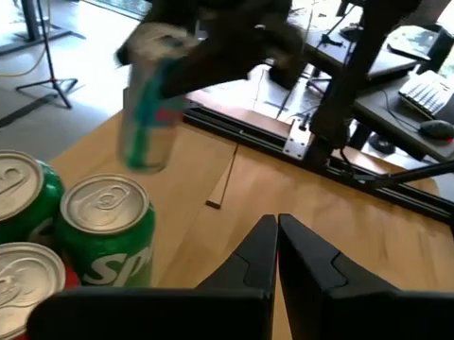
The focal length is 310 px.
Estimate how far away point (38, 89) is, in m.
2.120
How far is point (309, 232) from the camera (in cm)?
8.8
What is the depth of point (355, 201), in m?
0.701
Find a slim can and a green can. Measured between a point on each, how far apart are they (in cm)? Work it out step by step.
Slim can: pixel (160, 42), depth ≈ 24.0 cm
Green can: pixel (105, 226), depth ≈ 19.4 cm
Difference across the image ≈ 13.8 cm
Depth difference = 24.0 - 19.4 = 4.6 cm
Total distance = sqrt(difference across the image^2 + depth difference^2) = sqrt(13.8^2 + 4.6^2) = 14.5 cm
